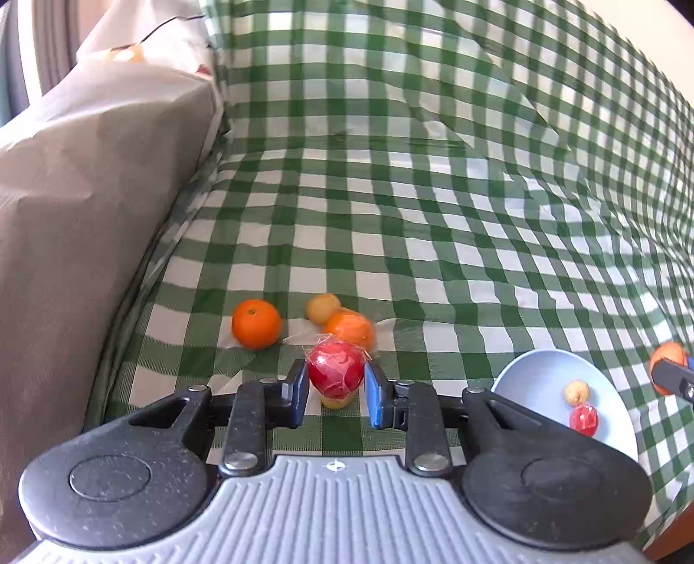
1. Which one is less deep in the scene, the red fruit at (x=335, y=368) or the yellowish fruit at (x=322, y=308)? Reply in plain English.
Comparing the red fruit at (x=335, y=368) with the yellowish fruit at (x=322, y=308), the nearer to the camera is the red fruit.
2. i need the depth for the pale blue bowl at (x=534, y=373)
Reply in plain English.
In this image, the depth of the pale blue bowl at (x=534, y=373) is roughly 24.3cm.
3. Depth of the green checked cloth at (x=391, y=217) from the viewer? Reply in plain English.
Along the camera's viewing axis, the green checked cloth at (x=391, y=217) is 36.5cm out.
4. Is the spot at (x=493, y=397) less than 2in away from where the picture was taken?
no
